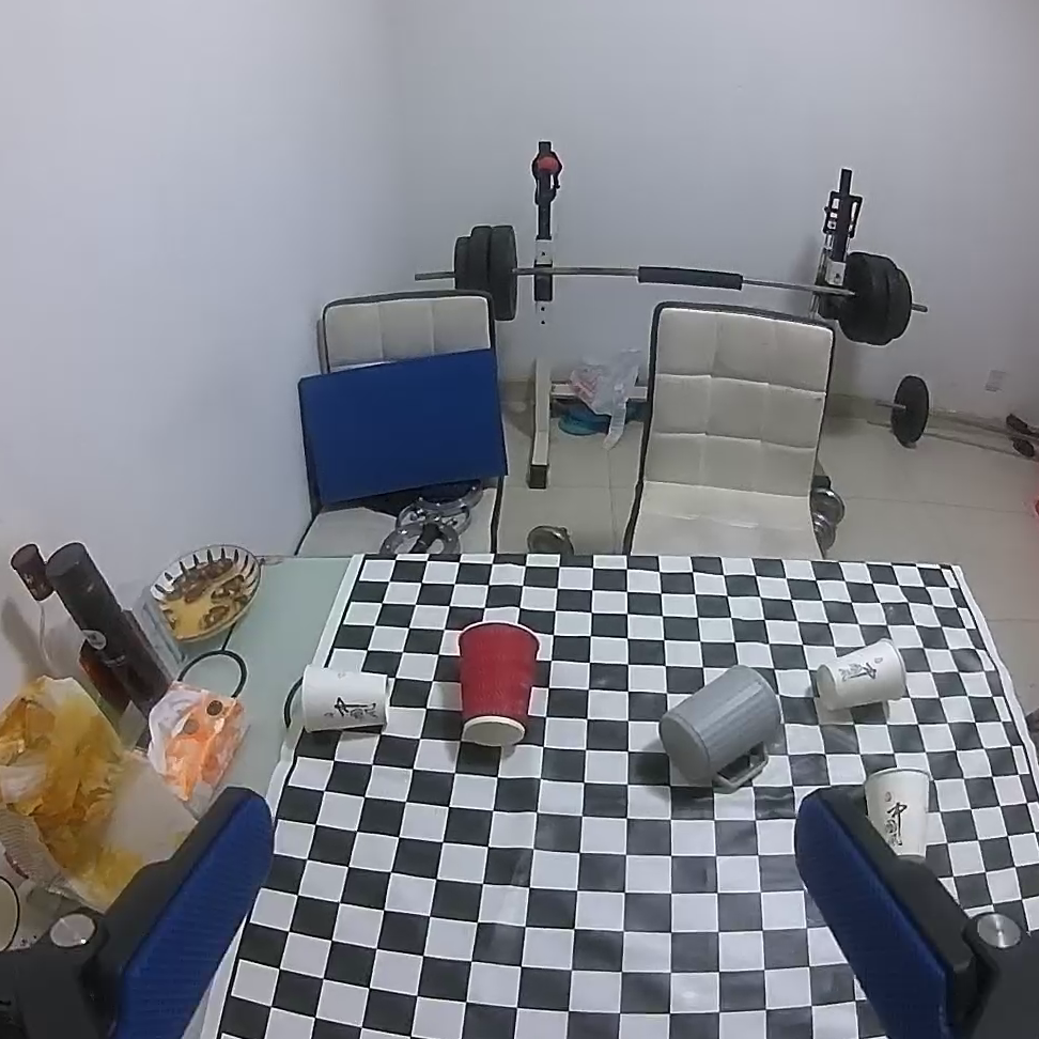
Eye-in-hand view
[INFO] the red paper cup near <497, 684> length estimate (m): 0.131
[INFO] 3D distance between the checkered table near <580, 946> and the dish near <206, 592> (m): 0.673
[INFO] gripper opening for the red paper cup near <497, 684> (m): 0.076
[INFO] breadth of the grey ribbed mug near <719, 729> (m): 0.134
